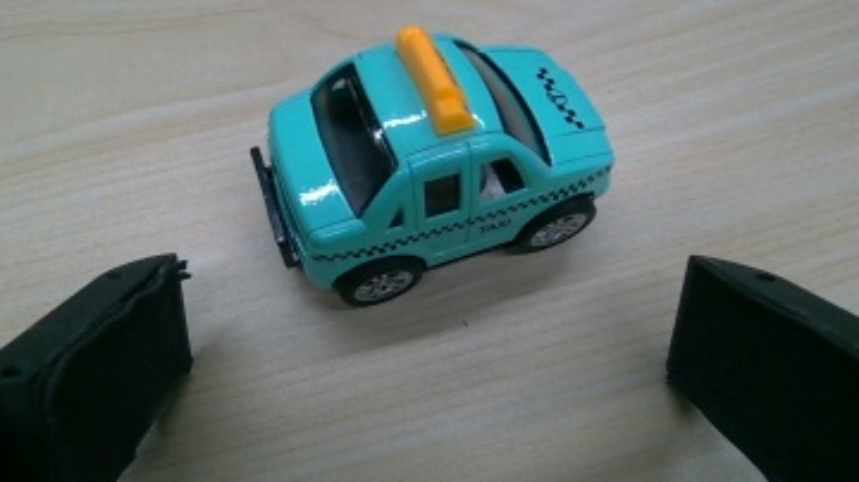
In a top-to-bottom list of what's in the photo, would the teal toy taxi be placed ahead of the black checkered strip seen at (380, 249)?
Yes

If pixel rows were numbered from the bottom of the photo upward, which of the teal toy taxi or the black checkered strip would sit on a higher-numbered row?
The teal toy taxi

